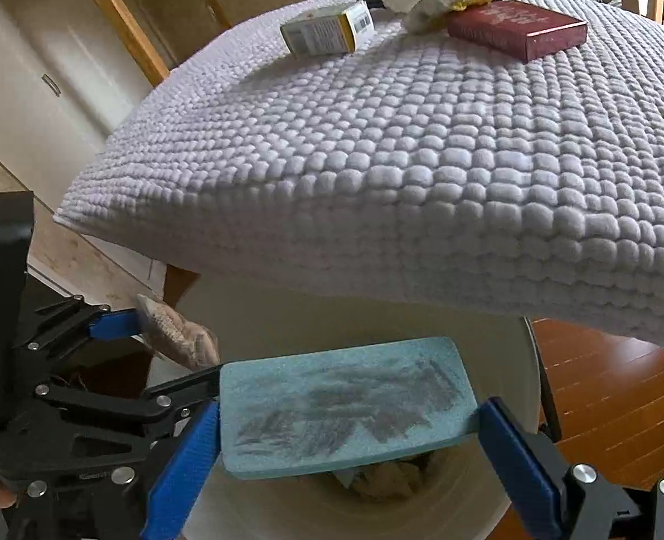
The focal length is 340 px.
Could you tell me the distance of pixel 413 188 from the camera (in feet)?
0.452

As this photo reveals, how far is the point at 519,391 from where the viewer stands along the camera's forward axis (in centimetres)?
16.2

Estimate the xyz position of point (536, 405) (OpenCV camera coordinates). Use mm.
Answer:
(112, 72, 153)

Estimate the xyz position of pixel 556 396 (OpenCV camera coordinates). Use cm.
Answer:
(63.6, 34.2, 77.6)

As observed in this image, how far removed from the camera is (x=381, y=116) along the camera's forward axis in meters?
0.172

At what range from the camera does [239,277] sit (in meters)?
0.214

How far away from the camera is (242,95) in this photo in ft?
0.837

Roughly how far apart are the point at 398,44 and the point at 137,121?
0.313 metres

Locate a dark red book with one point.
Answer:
(515,31)

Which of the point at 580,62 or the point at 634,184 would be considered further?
the point at 580,62

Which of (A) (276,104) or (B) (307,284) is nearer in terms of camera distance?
(B) (307,284)

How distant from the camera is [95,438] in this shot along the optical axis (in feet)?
0.279

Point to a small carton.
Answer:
[327,31]

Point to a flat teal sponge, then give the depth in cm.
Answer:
(344, 413), 10.4 cm

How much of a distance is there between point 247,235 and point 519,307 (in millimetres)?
146

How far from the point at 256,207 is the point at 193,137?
0.119m

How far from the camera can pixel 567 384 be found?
78.2 centimetres

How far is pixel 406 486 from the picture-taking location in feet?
1.023

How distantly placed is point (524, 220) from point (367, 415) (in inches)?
3.63

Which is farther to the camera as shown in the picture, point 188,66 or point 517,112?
point 188,66
